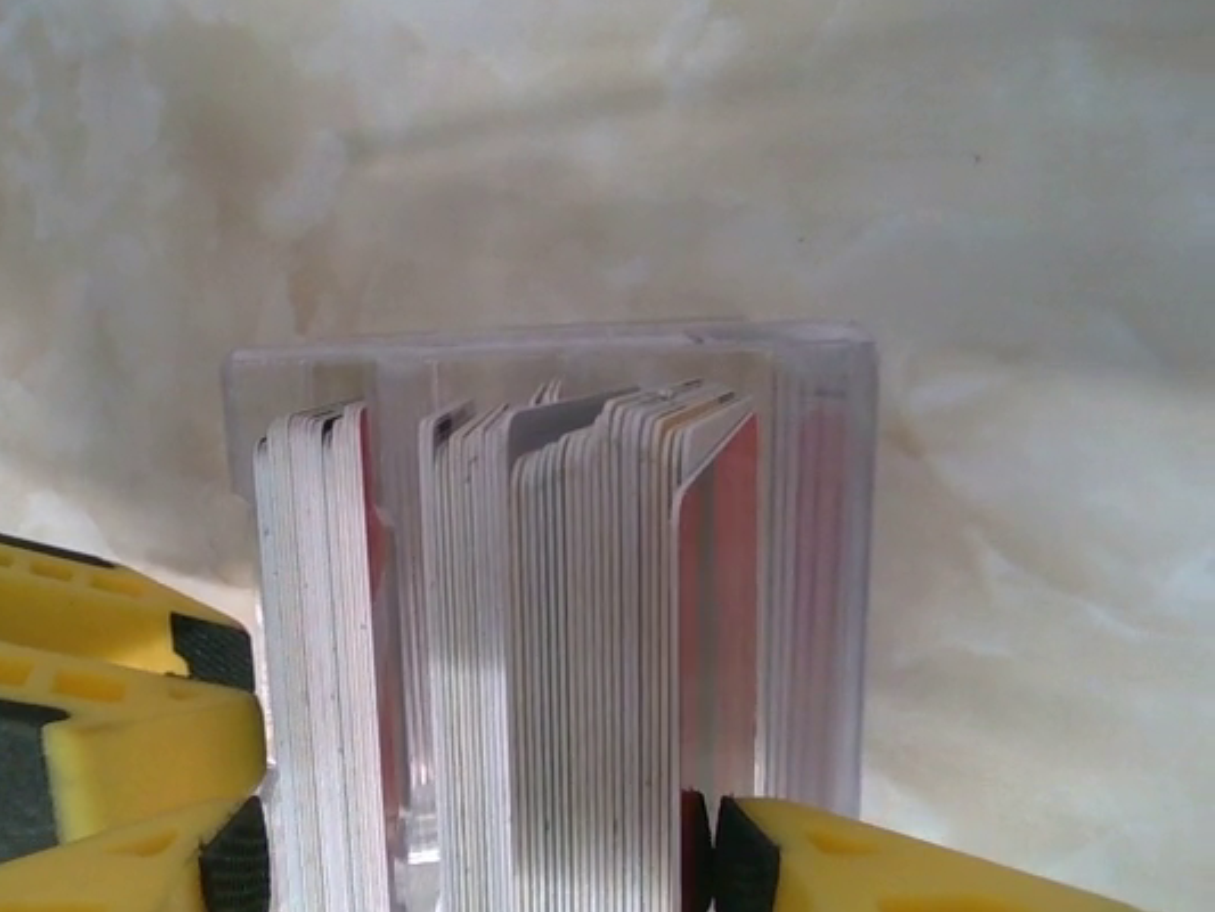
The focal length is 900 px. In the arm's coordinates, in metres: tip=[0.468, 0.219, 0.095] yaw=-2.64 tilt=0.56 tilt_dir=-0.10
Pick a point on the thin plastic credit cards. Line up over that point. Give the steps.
Thin plastic credit cards: at (555, 698)
Spot straight below the gripper: (528, 804)
Gap right in the picture ≈ 0.004 m
Gap up in the picture ≈ 0.013 m
Picture right, in the arm's axes = (cos(yaw), sin(yaw)) = (cos(-2.64), sin(-2.64)) = (-0.877, -0.481)
Picture up, in the arm's axes = (-sin(yaw), cos(yaw)) = (0.481, -0.877)
Move = gap right × picture right + gap up × picture up = 0.004 × (-0.877, -0.481) + 0.013 × (0.481, -0.877) = (0.003, -0.013) m
Goal = tip + move = (0.468, 0.219) + (0.003, -0.013) = (0.471, 0.206) m
Length of the move = √(0.003² + (-0.013)²) = 0.013 m
Lined up before moving (within 0.02 m)? 0.013 < 0.02, so yes
